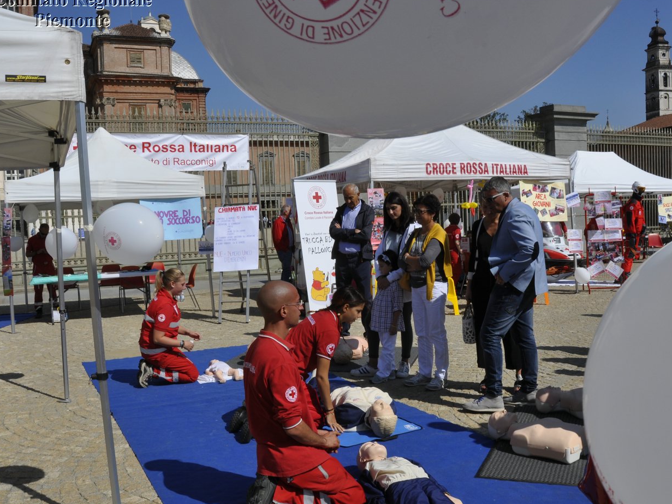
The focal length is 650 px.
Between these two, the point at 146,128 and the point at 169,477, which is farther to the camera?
the point at 146,128

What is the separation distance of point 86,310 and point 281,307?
1051 centimetres

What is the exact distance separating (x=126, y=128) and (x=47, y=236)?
459 cm

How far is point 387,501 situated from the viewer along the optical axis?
11.0 ft

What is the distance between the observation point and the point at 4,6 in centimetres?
443

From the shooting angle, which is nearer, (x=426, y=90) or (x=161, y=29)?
(x=426, y=90)

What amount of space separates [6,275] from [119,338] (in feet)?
8.57

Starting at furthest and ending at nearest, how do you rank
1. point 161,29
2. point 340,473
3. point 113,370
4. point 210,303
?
point 161,29, point 210,303, point 113,370, point 340,473

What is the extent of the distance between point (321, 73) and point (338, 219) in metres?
6.83

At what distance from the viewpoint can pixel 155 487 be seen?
394 centimetres

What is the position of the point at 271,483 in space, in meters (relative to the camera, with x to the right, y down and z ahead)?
(-0.33, 1.20, 3.35)

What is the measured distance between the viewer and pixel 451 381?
6.15m

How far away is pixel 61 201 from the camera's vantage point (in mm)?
11072

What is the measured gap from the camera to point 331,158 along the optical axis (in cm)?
1543

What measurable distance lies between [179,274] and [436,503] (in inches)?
168

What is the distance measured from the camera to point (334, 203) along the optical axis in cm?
979

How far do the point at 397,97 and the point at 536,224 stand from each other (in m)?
4.20

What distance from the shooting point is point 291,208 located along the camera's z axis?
11955 mm

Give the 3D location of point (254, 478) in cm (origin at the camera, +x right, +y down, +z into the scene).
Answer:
(-51, 141, 402)

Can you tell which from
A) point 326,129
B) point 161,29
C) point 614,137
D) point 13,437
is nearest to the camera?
point 326,129

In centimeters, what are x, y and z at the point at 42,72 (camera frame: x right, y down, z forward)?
(-149, -91, 338)

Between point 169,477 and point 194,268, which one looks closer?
point 169,477

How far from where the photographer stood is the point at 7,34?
10.9 ft
